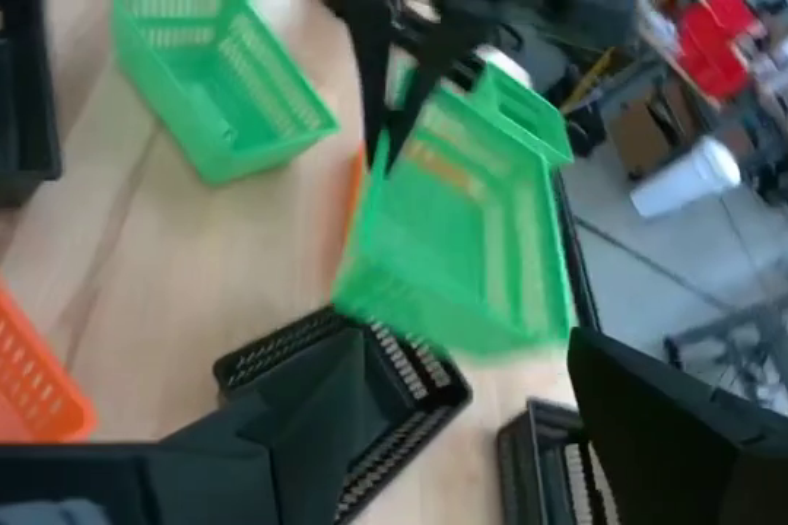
[INFO] claw alignment to the orange basket at pixel [19, 403]: left 20.0 cm, down 8.3 cm
[INFO] TCP line-up move for the black basket at pixel [415, 379]: left 1.4 cm, down 15.5 cm
[INFO] the orange basket at pixel [19, 403] approach-axis distance ahead of gripper: 8.9 cm
[INFO] forward reach from the fingertips to the black basket at pixel [415, 379]: 21.6 cm
